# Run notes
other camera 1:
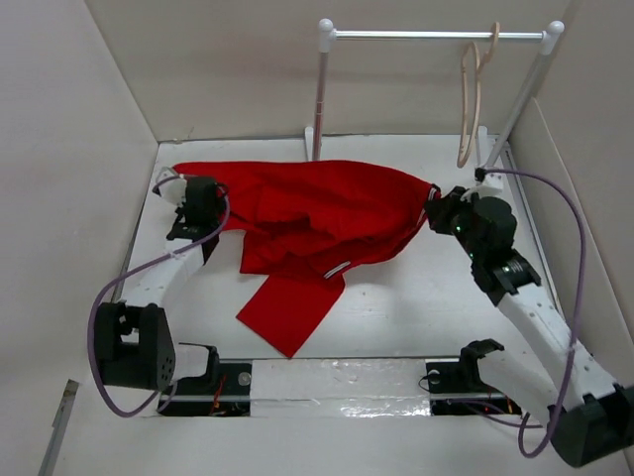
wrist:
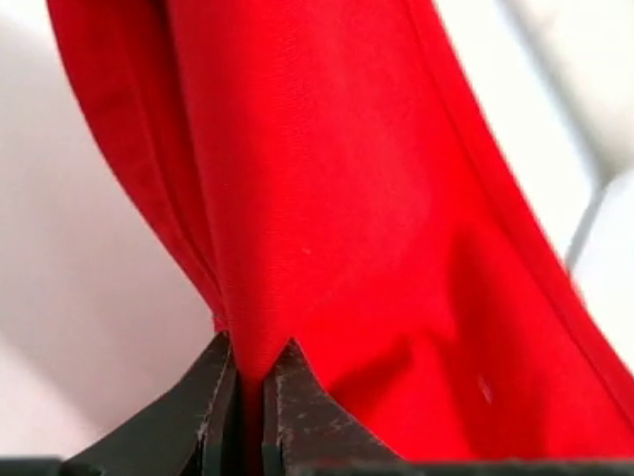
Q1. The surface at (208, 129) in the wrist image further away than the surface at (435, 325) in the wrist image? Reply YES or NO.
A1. NO

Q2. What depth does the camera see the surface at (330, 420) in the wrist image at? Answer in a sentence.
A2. It's 9.1 centimeters away.

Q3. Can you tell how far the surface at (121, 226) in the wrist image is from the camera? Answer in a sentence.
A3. That's 28.5 centimeters.

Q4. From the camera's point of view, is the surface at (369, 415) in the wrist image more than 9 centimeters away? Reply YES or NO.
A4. YES

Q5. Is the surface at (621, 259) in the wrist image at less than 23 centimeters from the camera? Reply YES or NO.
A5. NO

